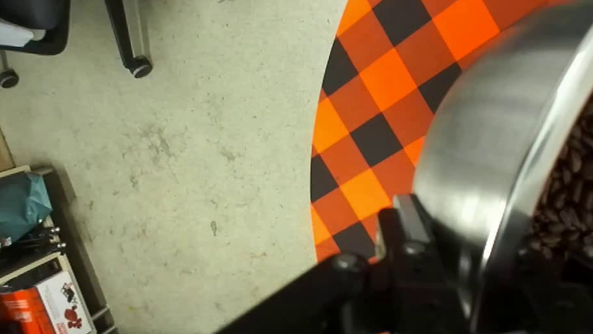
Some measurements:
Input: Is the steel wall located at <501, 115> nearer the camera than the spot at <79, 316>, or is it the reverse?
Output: The steel wall located at <501, 115>
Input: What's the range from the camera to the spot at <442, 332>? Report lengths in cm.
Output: About 8.7 cm
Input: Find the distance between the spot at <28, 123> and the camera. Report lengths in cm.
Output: About 223.7 cm
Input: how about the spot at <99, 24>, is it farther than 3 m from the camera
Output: No
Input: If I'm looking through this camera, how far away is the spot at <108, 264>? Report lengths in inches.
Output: About 86.6 in
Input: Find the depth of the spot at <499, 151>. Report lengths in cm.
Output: About 11.3 cm
